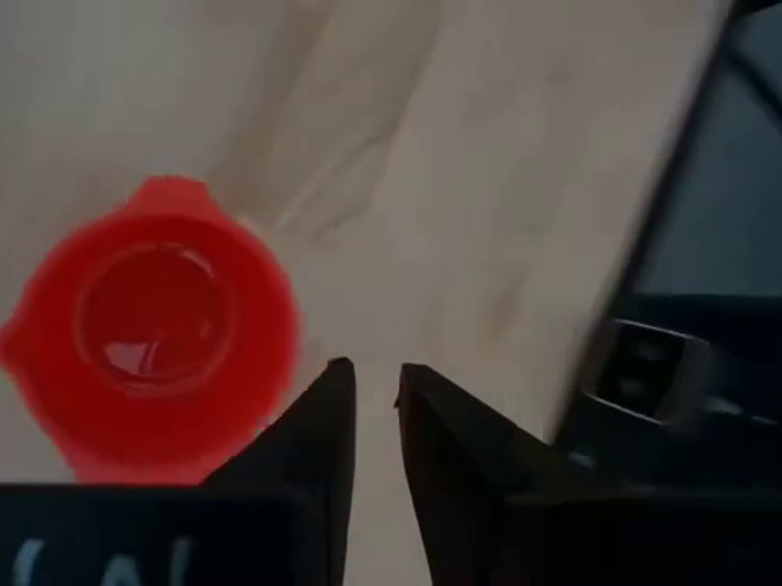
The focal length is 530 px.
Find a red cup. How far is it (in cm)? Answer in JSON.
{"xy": [144, 347], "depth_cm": 18.2}
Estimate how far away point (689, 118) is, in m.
0.286
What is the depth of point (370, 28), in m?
0.205
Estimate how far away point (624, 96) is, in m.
0.265
